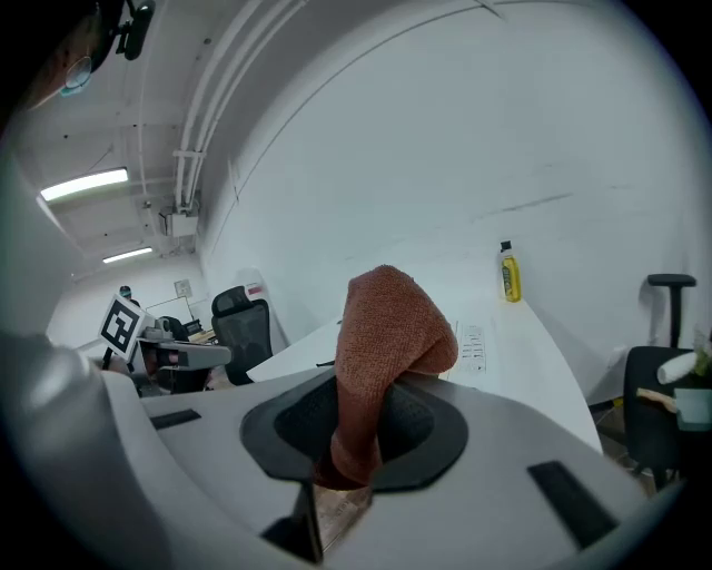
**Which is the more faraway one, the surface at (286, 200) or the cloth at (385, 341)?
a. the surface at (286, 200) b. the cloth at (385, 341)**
a.

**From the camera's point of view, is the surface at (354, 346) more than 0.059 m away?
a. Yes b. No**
a.

